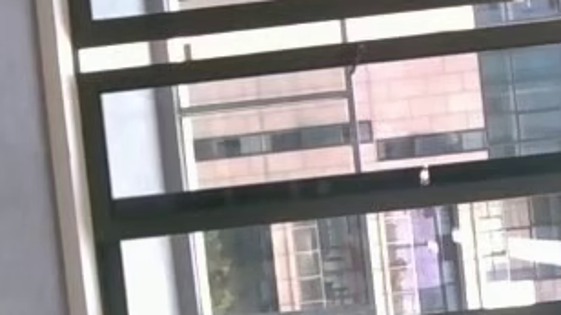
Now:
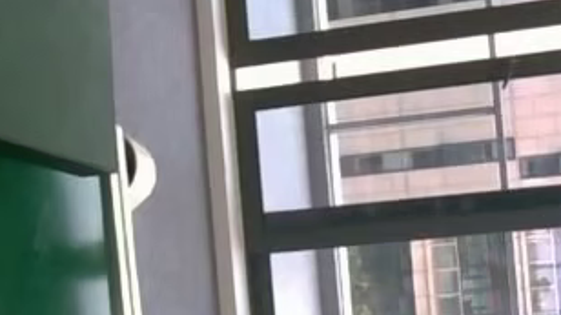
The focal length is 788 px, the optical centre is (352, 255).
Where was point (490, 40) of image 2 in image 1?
[343, 25]
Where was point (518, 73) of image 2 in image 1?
[369, 58]
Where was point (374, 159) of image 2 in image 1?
[230, 142]
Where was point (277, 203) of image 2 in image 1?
[128, 188]
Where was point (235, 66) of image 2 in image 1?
[78, 47]
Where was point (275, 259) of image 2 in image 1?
[126, 246]
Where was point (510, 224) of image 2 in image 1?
[368, 206]
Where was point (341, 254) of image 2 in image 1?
[197, 239]
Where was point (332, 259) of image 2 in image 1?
[188, 244]
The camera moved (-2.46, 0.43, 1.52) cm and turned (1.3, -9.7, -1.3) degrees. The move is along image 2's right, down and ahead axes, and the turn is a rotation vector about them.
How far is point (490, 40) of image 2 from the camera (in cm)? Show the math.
Same point in image 1: (343, 25)
Lens distortion: small
Without the rotation = (343, 25) rotated by (-1.3, 9.7, 1.3) degrees = (482, 43)
Shift in x = 482 - 490 = -8 px, too small to triangulate
Estimated depth ≈ 209.3 cm
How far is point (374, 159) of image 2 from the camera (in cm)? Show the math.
Same point in image 1: (230, 142)
Lens distortion: small
Without the rotation = (230, 142) rotated by (-1.3, 9.7, 1.3) degrees = (367, 160)
Shift in x = 367 - 374 = -7 px, too small to triangulate
Estimated depth ≈ 216.9 cm
